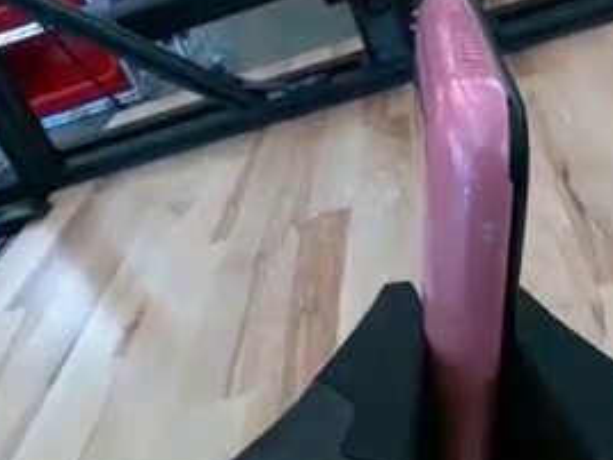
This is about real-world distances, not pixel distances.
Based on this photo, what's the distance between pixel (339, 385) and pixel (504, 133)? Reply in plain English.
Looks like 2.9 centimeters.
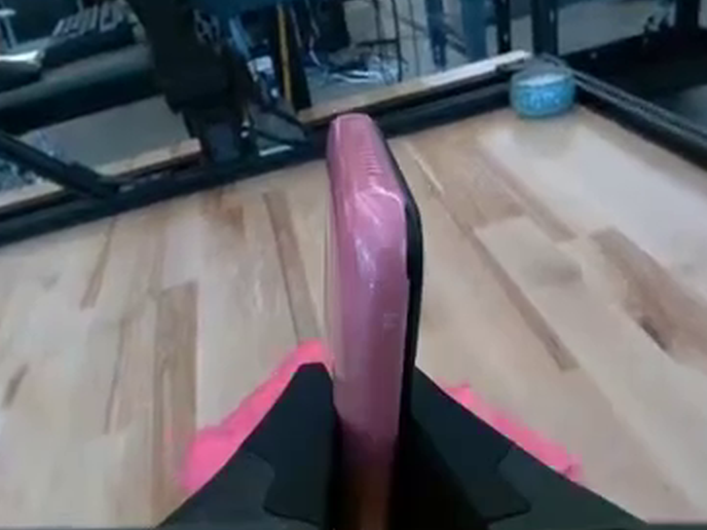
Based on this photo, what's the distance between pixel (4, 234) and pixel (515, 431)? Reply in plain English.
Looks like 58.9 centimeters.
